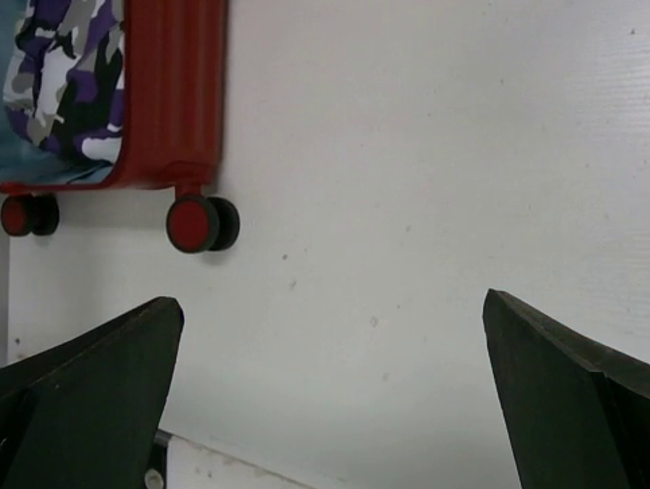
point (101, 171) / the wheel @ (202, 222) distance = 13.3 cm.
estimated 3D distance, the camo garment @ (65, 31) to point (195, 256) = 26.8 cm.
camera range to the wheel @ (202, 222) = 49.2 cm.
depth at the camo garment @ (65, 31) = 55.4 cm.
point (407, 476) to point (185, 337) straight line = 27.9 cm.
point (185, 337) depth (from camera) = 58.1 cm.
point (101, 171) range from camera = 54.0 cm.
